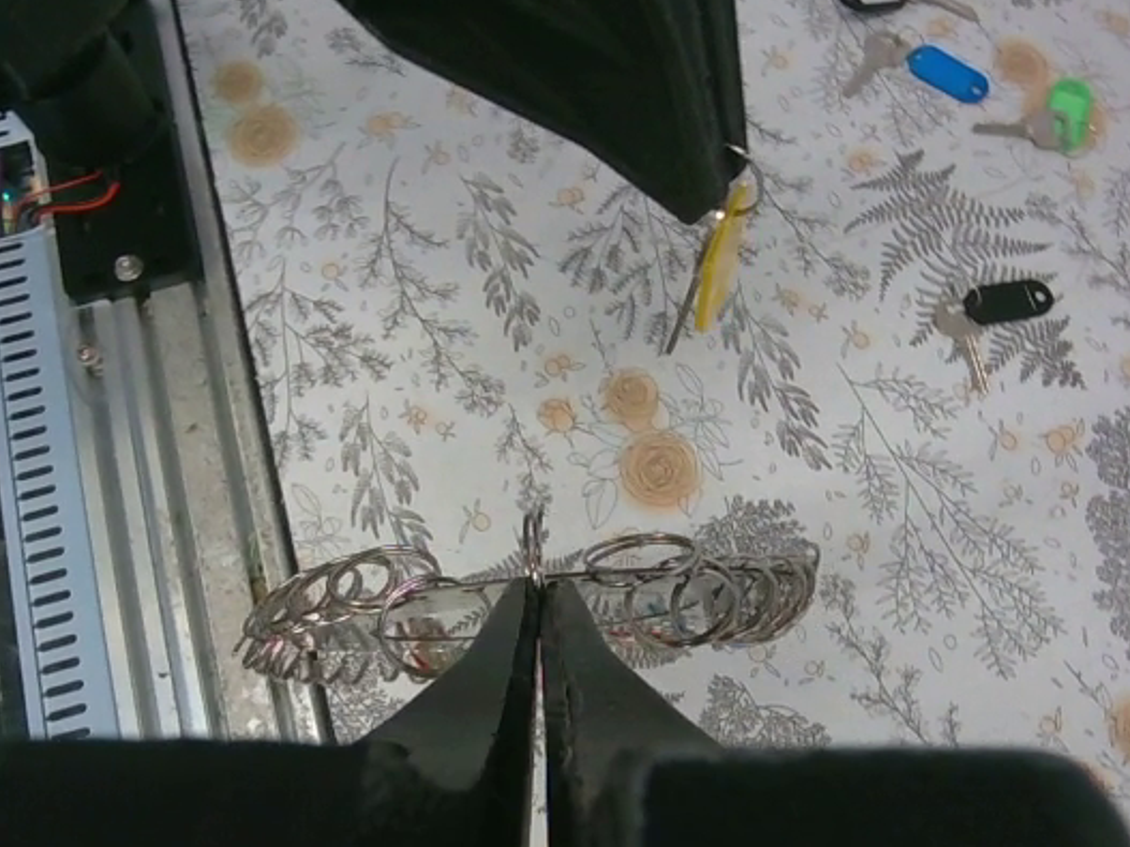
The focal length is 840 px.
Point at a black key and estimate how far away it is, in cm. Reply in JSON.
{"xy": [1023, 299], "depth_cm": 43.3}
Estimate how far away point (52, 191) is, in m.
0.444
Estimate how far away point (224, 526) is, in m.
0.407
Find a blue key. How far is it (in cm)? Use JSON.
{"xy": [933, 67], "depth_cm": 47.1}
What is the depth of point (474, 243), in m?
0.447
